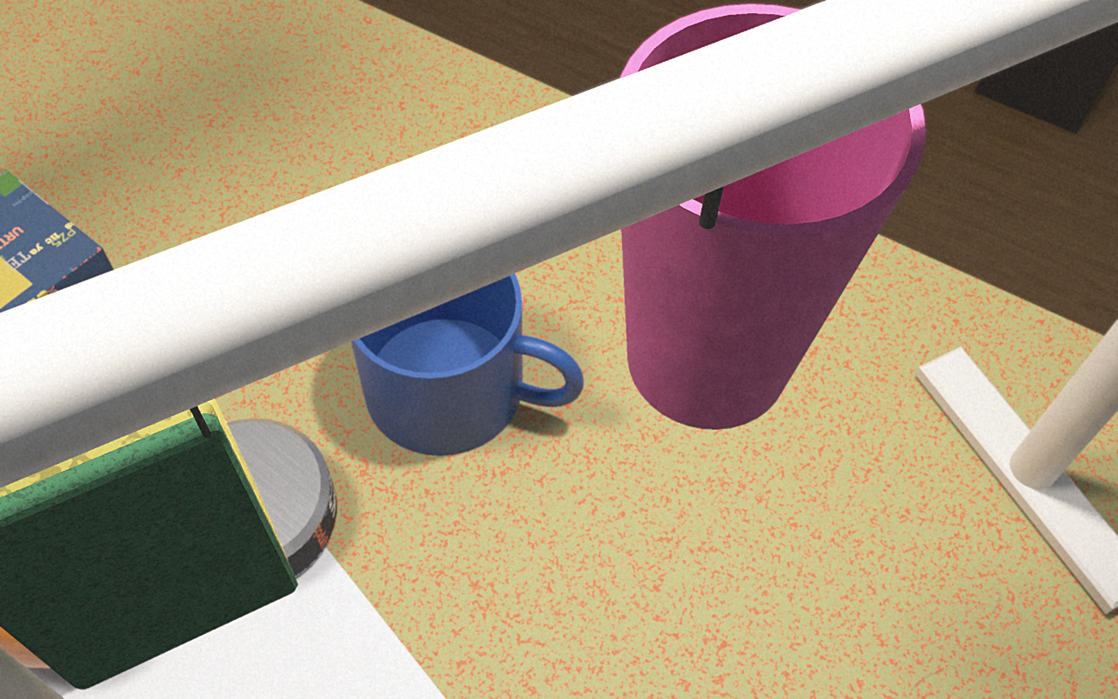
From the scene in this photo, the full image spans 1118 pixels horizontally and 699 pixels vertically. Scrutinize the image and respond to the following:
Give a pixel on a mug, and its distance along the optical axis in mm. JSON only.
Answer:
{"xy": [465, 392], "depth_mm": 587}

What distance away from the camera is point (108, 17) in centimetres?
81.1

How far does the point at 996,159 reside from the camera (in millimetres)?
1932

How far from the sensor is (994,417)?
0.645m

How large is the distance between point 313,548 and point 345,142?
0.942 ft

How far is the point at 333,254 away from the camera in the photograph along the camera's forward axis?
0.185 meters

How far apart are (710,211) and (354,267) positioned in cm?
8.6

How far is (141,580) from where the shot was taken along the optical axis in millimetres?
248

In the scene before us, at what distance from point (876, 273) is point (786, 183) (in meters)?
0.414

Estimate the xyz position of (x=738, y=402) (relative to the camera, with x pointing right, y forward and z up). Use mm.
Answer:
(50, 324, -15)

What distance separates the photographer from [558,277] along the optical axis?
0.704 metres

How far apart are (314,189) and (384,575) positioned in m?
0.262

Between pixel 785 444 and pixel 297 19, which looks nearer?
pixel 785 444

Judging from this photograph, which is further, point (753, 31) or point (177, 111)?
point (177, 111)

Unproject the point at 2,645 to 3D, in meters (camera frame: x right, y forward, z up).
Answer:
(-0.251, 0.526, -0.133)

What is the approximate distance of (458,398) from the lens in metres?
0.589

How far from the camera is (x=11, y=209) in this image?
0.567 metres

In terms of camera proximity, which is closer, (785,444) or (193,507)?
(193,507)
